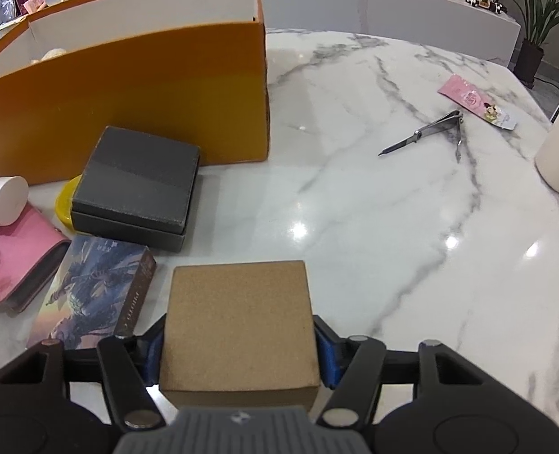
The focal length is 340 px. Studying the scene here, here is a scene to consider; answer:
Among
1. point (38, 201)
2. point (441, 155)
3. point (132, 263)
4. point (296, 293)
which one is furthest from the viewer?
point (441, 155)

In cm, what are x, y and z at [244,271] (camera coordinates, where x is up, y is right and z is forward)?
(-1.7, -1.3, 12.5)

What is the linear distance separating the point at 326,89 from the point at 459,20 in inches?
51.54

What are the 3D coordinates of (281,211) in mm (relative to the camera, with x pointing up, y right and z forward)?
(11, 1, 236)

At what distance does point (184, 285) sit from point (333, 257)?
0.118m

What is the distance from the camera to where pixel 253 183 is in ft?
0.824

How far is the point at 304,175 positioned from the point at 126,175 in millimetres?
130

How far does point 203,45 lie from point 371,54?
0.970ft

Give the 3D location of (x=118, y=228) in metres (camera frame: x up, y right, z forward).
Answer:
(0.000, -0.096, 0.186)

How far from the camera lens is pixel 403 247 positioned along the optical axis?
0.724 feet

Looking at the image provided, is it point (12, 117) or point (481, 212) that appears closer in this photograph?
point (12, 117)

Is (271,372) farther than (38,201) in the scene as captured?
No

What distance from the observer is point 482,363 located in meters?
0.172

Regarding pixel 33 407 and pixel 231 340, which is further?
pixel 231 340

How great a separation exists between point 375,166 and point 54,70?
0.821ft

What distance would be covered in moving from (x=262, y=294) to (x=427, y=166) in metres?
0.216

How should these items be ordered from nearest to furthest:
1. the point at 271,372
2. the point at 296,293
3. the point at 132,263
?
1. the point at 271,372
2. the point at 296,293
3. the point at 132,263

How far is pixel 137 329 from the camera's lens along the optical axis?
0.182 meters

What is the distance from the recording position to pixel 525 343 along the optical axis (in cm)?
17.8

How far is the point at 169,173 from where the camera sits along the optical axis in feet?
0.674

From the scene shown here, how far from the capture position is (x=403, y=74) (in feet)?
1.196

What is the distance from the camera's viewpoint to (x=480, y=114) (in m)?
0.325

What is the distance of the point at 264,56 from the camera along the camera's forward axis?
0.622 ft
